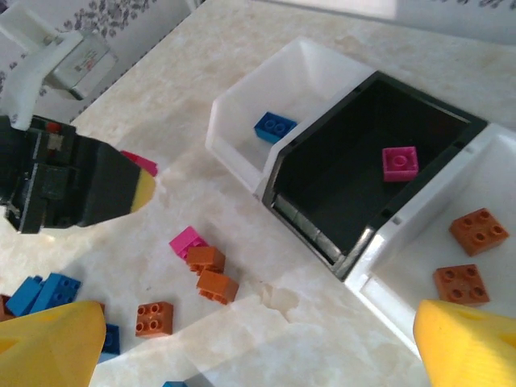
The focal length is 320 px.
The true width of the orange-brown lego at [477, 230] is 3.7 centimeters.
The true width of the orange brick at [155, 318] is 3.6 centimeters.
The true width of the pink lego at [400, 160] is 3.4 centimeters.
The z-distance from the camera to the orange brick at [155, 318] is 32.6 centimeters.
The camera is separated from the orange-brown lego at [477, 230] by 28.0 centimeters.
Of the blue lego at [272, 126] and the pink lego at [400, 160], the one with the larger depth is the blue lego.
